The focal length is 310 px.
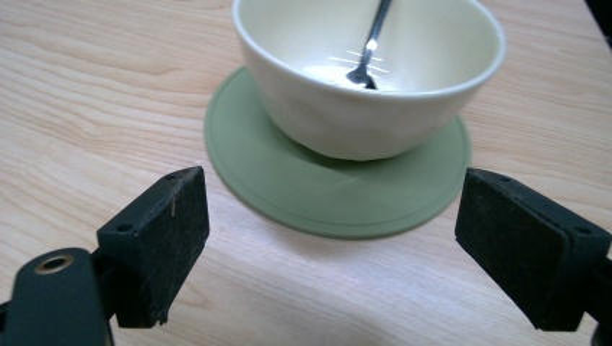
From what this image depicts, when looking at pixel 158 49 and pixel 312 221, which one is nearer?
pixel 312 221

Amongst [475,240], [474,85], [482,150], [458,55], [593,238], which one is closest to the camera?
[593,238]

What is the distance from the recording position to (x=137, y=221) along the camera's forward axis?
65mm

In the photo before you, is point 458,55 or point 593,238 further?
point 458,55

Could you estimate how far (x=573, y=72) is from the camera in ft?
0.830

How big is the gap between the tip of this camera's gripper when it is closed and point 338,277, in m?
0.047

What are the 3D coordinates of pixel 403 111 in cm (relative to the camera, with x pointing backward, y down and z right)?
(-11.1, -2.2, 3.5)

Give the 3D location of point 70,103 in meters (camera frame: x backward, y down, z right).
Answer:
(-0.193, -0.043, -0.146)

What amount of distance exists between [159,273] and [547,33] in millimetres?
373

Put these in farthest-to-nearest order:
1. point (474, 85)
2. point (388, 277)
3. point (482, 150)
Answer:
point (482, 150) > point (388, 277) > point (474, 85)

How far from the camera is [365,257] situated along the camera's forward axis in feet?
0.471

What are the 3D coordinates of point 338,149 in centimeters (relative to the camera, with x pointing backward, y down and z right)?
(-14.2, -1.1, 1.5)

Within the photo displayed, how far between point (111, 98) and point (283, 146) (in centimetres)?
11.7

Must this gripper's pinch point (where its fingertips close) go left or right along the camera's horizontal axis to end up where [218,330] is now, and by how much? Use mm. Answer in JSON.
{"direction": "left", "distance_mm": 43}

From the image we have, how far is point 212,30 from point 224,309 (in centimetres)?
21.7

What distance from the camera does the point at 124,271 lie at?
64 millimetres

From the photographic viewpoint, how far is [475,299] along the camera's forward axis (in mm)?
135

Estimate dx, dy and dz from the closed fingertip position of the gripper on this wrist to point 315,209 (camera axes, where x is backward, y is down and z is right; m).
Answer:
(-0.041, 0.012, -0.004)

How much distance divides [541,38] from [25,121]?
0.404m

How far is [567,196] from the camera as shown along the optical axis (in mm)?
174

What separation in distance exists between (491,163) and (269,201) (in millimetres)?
133

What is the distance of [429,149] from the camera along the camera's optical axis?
18.3 cm

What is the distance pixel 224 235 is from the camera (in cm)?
14.6

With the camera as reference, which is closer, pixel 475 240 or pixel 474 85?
pixel 475 240

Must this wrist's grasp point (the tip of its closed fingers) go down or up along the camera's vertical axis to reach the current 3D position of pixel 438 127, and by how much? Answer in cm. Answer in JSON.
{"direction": "up", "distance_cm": 2.6}

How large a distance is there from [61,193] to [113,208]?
0.094 ft

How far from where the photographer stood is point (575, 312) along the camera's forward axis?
0.217 feet
